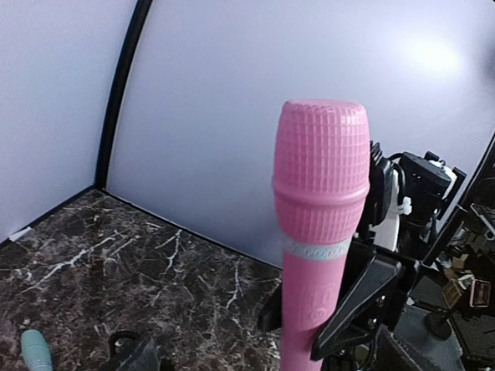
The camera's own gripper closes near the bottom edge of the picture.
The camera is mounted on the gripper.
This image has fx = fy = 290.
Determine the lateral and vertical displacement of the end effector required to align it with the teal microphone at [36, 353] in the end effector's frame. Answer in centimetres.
Left: 31.6 cm, down: 21.8 cm.
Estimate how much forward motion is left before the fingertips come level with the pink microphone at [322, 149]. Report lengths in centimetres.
4.1 cm.
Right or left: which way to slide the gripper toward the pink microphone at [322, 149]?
Right.
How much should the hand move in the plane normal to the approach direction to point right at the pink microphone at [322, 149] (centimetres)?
Right: 2.0 cm, up: 6.2 cm.
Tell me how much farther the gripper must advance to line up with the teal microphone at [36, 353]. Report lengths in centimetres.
10.2 cm.
